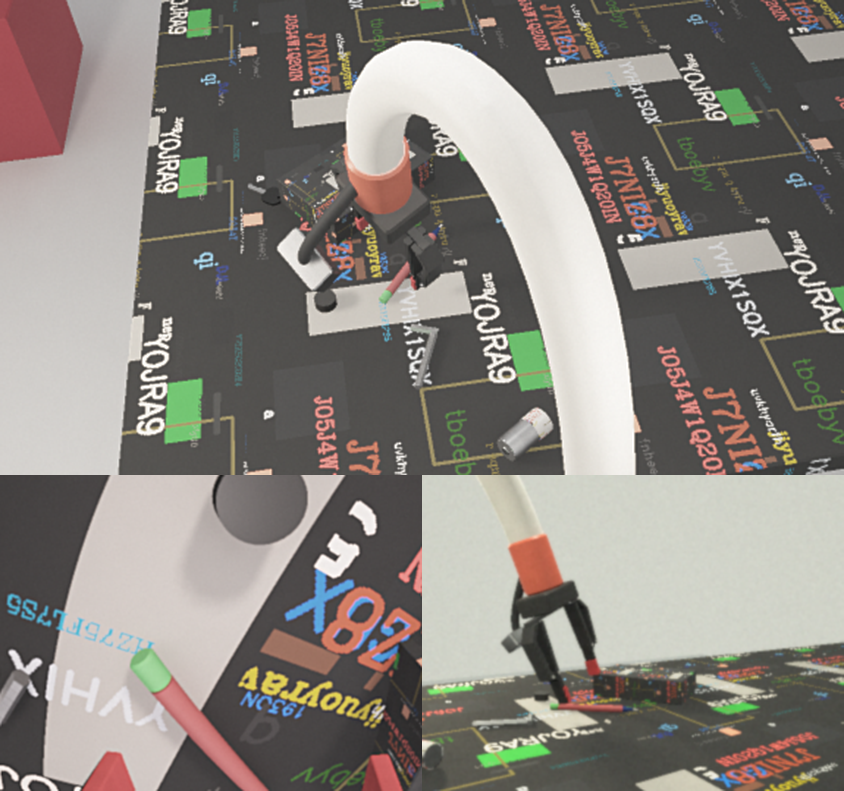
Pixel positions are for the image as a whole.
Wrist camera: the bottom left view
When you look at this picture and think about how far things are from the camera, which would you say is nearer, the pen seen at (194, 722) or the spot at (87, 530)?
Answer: spot at (87, 530)
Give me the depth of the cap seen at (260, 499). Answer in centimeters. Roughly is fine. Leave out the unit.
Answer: 8
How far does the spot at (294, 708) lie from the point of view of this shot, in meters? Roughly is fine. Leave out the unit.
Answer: 0.13
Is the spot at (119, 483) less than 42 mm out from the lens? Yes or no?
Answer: No
